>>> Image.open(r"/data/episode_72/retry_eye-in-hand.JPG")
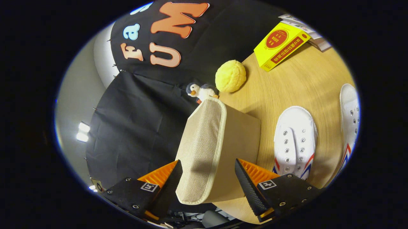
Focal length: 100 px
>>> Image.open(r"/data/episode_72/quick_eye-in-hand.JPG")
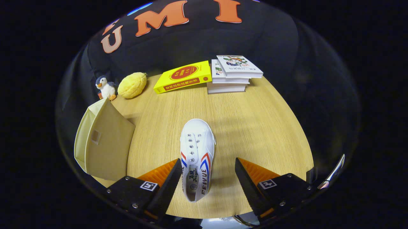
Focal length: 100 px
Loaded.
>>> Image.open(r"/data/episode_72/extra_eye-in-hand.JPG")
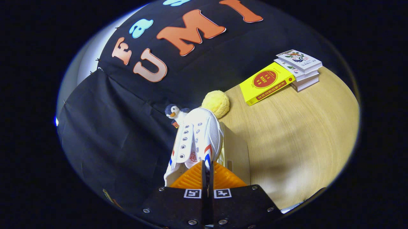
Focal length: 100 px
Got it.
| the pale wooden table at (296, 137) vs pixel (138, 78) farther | Pixel (138, 78) |
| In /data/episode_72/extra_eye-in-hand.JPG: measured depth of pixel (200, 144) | 147 mm |
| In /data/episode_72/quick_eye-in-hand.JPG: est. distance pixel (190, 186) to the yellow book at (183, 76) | 446 mm |
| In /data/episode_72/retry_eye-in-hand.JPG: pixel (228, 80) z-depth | 391 mm |
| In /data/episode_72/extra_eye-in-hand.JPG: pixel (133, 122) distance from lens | 812 mm |
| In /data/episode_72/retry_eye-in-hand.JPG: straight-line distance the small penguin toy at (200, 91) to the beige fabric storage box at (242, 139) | 494 mm |
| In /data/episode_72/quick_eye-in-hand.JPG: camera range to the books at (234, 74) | 340 mm |
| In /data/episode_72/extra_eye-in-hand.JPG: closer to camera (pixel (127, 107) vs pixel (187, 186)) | Pixel (187, 186) |
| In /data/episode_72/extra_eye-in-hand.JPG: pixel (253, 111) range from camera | 438 mm |
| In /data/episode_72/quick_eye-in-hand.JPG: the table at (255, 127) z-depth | 291 mm |
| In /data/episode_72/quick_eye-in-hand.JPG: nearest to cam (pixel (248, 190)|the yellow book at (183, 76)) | Pixel (248, 190) |
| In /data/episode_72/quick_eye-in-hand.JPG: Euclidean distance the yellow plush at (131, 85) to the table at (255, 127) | 563 mm |
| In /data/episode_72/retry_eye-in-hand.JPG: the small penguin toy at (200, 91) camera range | 628 mm |
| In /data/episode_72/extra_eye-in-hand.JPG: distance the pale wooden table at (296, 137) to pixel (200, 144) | 314 mm |
